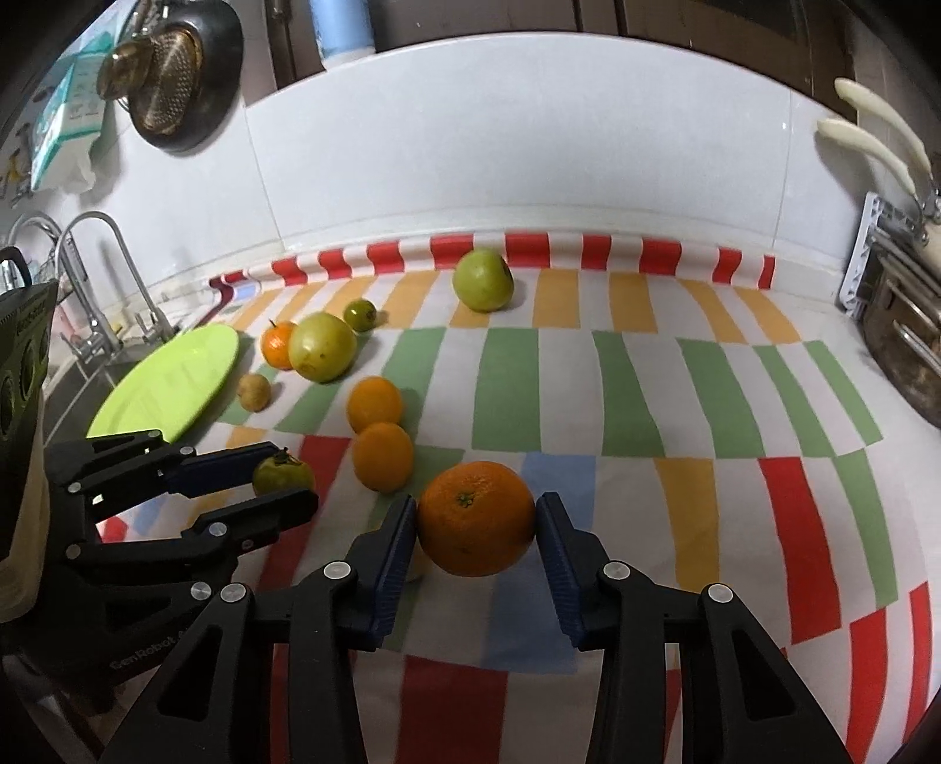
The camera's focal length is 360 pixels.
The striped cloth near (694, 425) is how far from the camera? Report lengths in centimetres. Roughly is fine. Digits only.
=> 19
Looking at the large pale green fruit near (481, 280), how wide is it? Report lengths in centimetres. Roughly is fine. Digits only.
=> 5
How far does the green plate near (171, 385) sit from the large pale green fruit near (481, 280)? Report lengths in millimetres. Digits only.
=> 324
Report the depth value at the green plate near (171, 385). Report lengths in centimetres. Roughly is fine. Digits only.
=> 27
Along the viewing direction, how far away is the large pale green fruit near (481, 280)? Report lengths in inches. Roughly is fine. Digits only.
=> 10
